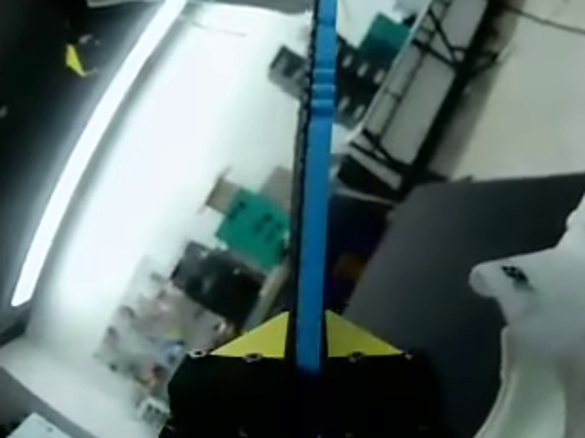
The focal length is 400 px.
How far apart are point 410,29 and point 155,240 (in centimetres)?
265.7

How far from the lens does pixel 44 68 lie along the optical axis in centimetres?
266.1

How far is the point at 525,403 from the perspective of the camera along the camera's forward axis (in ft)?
0.677

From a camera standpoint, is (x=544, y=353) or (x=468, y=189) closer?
(x=544, y=353)

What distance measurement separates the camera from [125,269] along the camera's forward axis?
10.630ft

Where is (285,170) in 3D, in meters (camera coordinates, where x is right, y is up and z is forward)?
(-0.053, 0.380, 3.145)

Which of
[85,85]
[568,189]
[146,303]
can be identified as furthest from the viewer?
[146,303]

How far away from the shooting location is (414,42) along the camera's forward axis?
10.039 feet

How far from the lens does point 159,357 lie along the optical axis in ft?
10.850

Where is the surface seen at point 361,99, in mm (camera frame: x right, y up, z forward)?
(493, 852, 2731)

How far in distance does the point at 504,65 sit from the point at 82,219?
3.726 m

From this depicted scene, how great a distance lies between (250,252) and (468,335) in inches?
99.21

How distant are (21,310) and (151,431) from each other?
1.687 m

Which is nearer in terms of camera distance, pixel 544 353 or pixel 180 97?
pixel 544 353

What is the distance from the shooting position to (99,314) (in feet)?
10.783

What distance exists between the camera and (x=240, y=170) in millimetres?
3153

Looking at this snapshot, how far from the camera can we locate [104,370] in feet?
10.948

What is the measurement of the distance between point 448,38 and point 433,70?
1.172 feet

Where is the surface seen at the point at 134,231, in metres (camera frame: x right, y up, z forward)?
(-1.334, -0.132, 3.208)

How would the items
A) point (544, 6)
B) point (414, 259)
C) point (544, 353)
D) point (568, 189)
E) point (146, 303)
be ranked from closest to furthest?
point (544, 353) → point (568, 189) → point (414, 259) → point (544, 6) → point (146, 303)

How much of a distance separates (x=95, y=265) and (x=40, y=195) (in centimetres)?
79.2

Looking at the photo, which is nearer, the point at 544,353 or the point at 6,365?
the point at 544,353

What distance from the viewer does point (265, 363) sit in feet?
0.280
